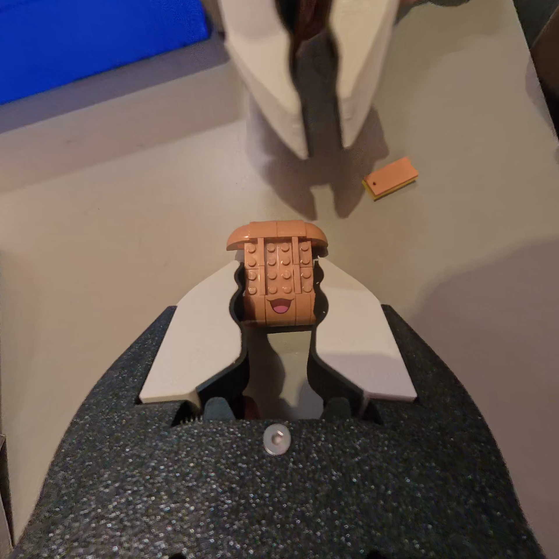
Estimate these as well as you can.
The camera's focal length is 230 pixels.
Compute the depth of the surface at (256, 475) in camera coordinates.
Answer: 1.8 inches from the camera.
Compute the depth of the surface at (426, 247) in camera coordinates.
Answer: 5.9 inches from the camera.
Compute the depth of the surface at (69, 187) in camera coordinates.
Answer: 7.3 inches from the camera.
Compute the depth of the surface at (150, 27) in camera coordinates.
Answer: 7.3 inches from the camera.
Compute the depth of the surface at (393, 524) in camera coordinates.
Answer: 1.5 inches from the camera.
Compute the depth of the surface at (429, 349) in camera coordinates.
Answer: 2.9 inches from the camera.
